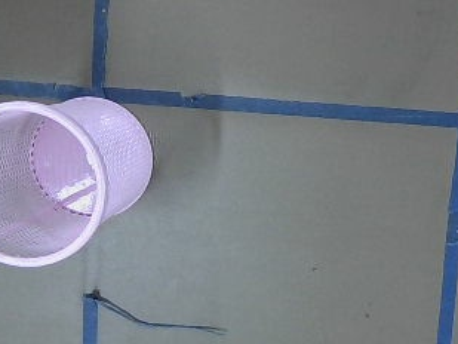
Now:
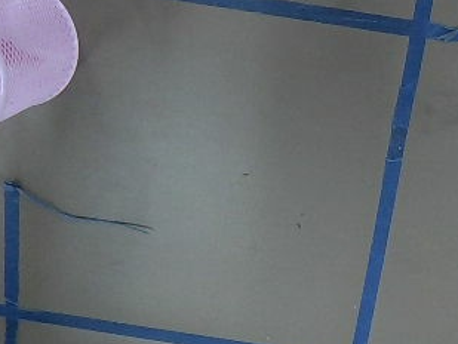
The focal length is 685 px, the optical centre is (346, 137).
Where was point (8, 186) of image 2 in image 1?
[87, 298]
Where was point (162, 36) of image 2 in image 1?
[232, 145]
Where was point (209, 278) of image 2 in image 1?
out of view
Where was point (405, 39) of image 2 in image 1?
[454, 130]
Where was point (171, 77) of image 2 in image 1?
[241, 183]
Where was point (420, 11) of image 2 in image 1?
out of view
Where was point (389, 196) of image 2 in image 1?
[450, 279]
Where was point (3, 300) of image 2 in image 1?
out of view
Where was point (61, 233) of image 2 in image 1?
[137, 342]
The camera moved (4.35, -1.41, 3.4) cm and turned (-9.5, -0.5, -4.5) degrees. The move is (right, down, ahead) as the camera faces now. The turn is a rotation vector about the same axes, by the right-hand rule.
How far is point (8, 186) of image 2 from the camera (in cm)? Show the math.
Match in image 1: (87, 298)
Lens distortion: small
With the camera's turn undone = (87, 298) rotated by (9.5, 0.5, 4.5) degrees = (92, 162)
Parallax in x = 92 − 8 = 84 px
Pixels from centre = 92 − 346 = -254 px
Depth = (focal length × move right − pixels from centre × move ahead) / parallax = (685 × 4.35 − (-254) × 3.4) / 84 = (2979.75 − (-863.6)) / 84 = 3843.35 / 84 = 45.8 cm
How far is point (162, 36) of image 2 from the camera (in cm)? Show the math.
Match in image 1: (232, 145)
Lens distortion: small
With the camera's turn undone = (232, 145) rotated by (9.5, 0.5, 4.5) degrees = (241, 22)
Parallax in x = 241 − 162 = 79 px
Pixels from centre = 241 − 346 = -105 px
Depth = (focal length × move right − pixels from centre × move ahead) / parallax = (685 × 4.35 − (-105) × 3.4) / 79 = (2979.75 − (-357)) / 79 = 3336.75 / 79 = 42.2 cm
